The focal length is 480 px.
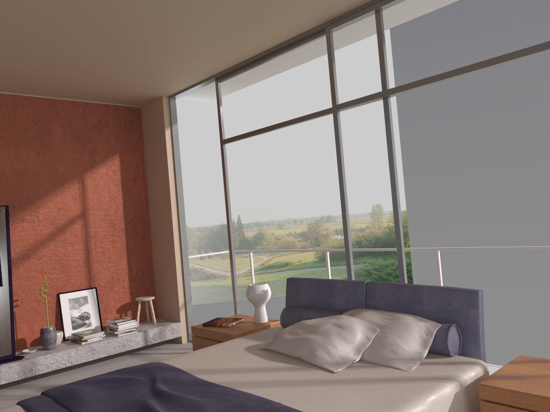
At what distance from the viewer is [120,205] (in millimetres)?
6196

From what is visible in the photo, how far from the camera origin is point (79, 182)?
5.87 m

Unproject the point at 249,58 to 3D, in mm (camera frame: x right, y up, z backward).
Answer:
(-265, 1532, -4950)

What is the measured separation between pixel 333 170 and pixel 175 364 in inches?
813

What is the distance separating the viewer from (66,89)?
546cm

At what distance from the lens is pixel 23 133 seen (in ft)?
17.9

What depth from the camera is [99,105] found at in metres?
6.11

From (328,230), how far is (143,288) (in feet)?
57.2

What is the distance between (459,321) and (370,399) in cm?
96

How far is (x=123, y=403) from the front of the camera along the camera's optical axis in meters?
2.45

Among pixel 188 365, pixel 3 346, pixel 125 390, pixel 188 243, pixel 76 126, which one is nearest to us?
pixel 125 390

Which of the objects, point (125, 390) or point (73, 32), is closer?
point (125, 390)

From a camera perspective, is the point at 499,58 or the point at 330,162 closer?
the point at 499,58

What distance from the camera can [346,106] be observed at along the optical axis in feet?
13.4

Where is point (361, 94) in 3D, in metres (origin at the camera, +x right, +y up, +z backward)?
(4.28, 5.53, -23.51)

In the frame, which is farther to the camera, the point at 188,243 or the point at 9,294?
the point at 188,243

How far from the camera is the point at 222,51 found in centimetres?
468

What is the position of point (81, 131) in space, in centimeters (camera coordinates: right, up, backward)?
(-241, 93, -593)

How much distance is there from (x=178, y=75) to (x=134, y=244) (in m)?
2.34

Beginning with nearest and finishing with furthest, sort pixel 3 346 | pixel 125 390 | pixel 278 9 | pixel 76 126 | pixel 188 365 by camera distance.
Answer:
1. pixel 125 390
2. pixel 188 365
3. pixel 278 9
4. pixel 3 346
5. pixel 76 126

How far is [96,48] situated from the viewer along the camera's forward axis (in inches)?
170

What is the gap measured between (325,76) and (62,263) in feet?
64.9

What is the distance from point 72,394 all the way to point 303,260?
67.9 feet
